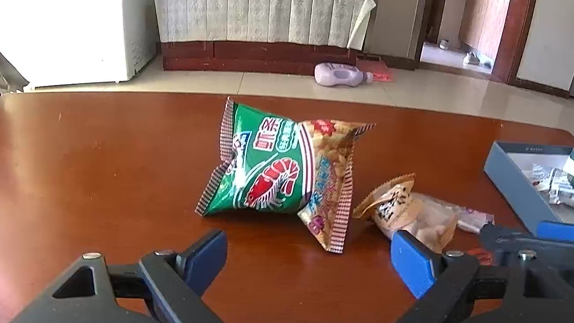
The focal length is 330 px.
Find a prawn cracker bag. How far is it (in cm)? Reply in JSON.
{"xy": [279, 165], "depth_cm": 24.3}
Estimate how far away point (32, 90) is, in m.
1.477
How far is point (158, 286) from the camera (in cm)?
7.5
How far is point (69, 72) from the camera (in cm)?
147.3
